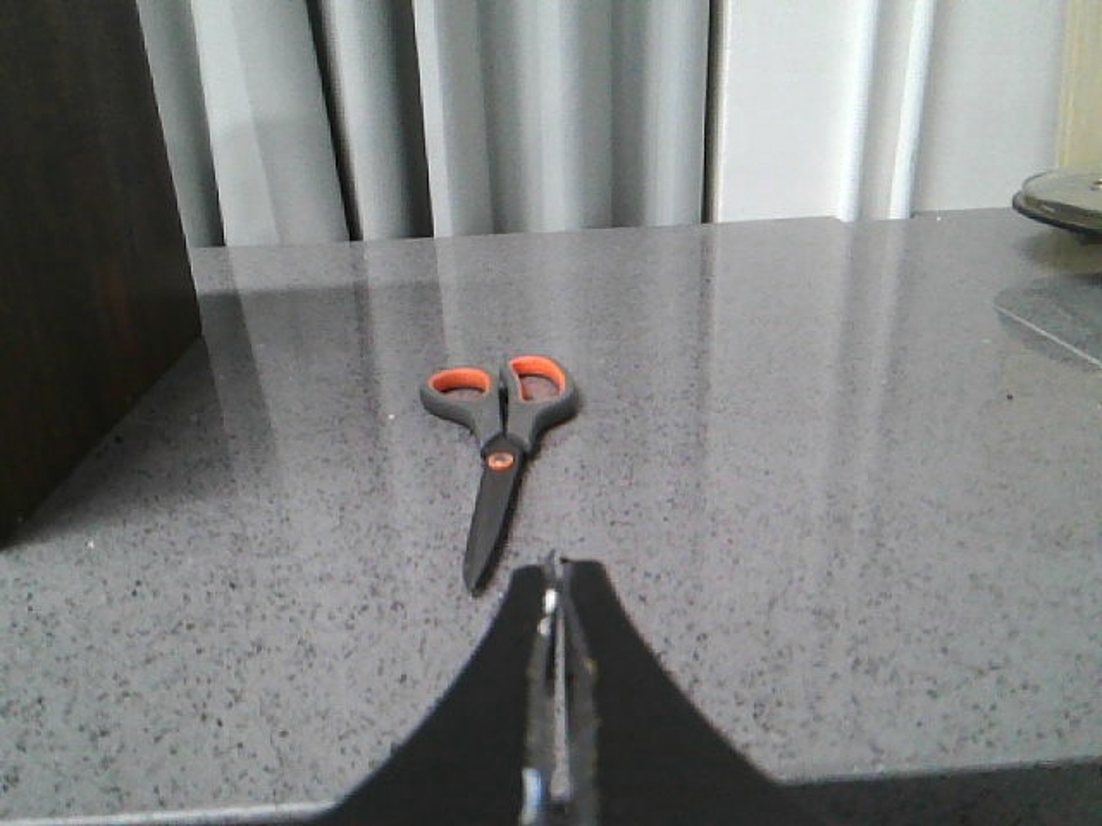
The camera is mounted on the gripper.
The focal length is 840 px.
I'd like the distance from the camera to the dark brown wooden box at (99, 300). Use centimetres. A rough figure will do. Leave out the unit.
41
